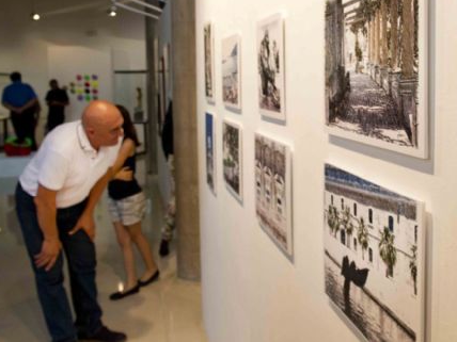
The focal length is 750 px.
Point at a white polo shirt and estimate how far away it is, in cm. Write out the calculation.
Pixel: (67, 164)
Opposite edges: (24, 189), (119, 140)
Span in the image = √((119 − 24)² + (189 − 140)²) = 107 px
Real span ≈ 62.0 cm
Distance = focal length × real span / span in the image = 750 × 62.0 / 107 = 434.6 cm
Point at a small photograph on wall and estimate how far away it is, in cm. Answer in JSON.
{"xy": [380, 58], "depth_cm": 181.7}
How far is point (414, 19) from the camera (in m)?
1.680
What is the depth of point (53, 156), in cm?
416.5
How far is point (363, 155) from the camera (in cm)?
199.1
